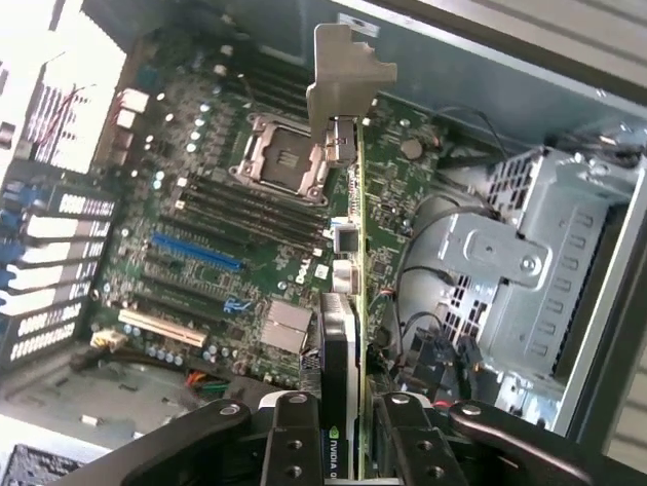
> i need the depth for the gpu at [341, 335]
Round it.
5 inches.
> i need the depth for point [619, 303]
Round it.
11 inches.
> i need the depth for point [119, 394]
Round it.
13 inches.
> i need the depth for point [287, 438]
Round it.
3 inches.
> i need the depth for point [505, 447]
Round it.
3 inches.
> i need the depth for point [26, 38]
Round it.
10 inches.
